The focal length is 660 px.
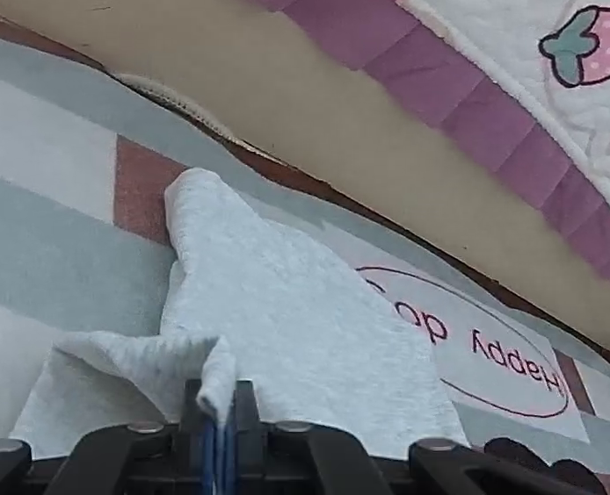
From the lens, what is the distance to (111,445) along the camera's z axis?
9.5cm

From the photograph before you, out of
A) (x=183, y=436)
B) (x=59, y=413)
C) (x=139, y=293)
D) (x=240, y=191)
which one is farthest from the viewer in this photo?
(x=240, y=191)

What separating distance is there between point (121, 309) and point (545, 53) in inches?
12.27

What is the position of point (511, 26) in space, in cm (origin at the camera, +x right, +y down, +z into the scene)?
(13.1, -13.5, 38.2)

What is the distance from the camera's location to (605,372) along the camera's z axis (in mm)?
678

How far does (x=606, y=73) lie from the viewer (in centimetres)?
42.0

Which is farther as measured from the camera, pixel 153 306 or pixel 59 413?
pixel 153 306

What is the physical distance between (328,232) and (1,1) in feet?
0.783

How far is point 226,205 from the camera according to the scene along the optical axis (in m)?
0.308

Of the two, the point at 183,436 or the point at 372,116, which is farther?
the point at 372,116

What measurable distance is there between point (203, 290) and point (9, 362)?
3.29 inches

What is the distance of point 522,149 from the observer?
1.478ft

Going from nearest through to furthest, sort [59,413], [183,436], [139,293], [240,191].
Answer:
1. [183,436]
2. [59,413]
3. [139,293]
4. [240,191]

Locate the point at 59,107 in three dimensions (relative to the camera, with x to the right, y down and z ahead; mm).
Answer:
(-121, -71, 308)

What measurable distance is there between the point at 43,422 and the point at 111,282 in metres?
0.097

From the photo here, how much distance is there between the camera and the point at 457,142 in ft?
1.424

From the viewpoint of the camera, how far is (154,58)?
0.362 m

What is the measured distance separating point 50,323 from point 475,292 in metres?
0.381

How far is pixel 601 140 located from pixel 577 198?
0.054 meters

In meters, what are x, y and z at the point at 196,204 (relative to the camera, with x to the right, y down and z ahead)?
(-0.048, -0.020, 0.292)

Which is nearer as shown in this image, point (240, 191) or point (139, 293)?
point (139, 293)

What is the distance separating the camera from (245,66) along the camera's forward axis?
0.376 m

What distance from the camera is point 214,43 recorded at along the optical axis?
36.2 centimetres
